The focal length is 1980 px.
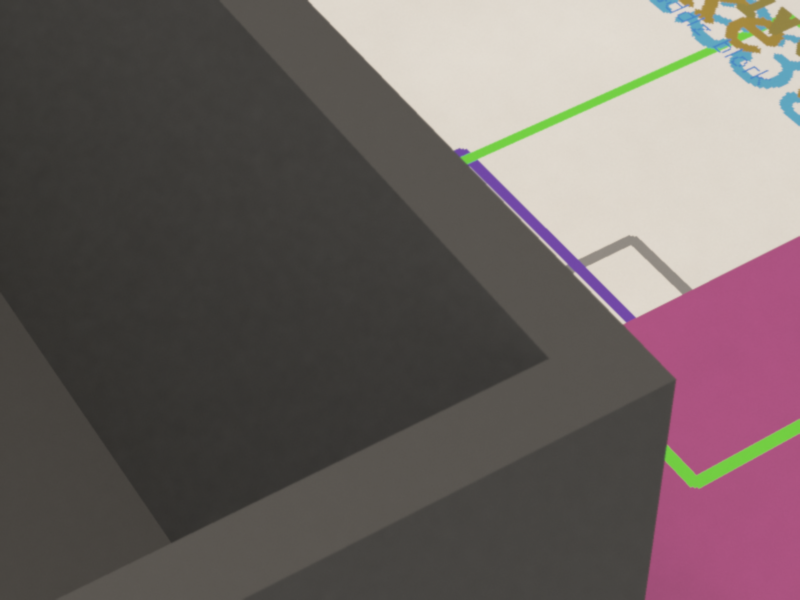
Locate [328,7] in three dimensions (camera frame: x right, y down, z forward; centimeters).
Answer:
(-2.5, -10.1, 68.3)

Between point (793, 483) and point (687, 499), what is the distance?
30 mm

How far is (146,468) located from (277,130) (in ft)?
0.658

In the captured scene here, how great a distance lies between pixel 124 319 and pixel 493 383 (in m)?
0.193

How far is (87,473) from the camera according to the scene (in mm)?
538

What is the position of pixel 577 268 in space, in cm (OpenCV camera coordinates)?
(5.3, -0.9, 59.5)

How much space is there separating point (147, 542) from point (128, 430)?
0.032 metres

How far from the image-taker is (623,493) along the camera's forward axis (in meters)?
0.283

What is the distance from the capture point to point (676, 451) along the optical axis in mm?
545

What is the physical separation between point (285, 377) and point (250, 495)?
63 millimetres

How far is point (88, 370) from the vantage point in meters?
0.525

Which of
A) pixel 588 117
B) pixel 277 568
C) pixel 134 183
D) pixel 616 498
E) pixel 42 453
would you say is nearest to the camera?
pixel 277 568

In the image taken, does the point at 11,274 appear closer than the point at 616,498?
No

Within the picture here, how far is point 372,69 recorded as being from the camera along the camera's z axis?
317 mm

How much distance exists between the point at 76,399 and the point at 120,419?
41mm

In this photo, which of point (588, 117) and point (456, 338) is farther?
point (588, 117)

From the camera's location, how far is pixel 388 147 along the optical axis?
304mm

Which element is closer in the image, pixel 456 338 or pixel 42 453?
pixel 456 338

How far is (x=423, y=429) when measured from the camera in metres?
0.265

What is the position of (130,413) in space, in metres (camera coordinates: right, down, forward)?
(-0.069, 0.029, 0.503)

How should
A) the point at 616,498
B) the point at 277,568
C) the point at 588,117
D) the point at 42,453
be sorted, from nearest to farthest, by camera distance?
the point at 277,568 → the point at 616,498 → the point at 42,453 → the point at 588,117

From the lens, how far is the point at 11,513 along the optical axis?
0.528 meters

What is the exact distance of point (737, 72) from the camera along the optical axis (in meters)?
0.657
